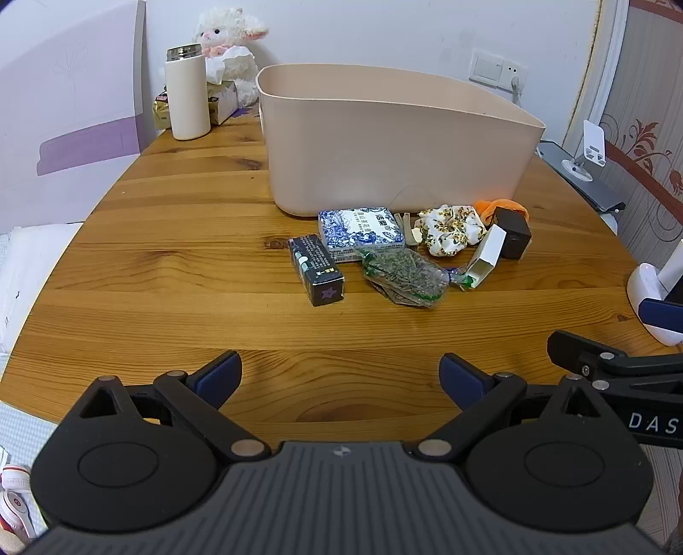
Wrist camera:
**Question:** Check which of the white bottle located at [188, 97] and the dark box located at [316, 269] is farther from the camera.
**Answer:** the white bottle

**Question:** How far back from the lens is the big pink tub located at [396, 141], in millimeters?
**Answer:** approx. 236 mm

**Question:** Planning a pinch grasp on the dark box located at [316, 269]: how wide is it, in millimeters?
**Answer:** approx. 26 mm

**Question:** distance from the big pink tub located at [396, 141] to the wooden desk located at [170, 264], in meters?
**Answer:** approx. 0.212 m

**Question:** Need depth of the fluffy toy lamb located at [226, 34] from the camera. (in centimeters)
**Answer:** approx. 44.6 cm

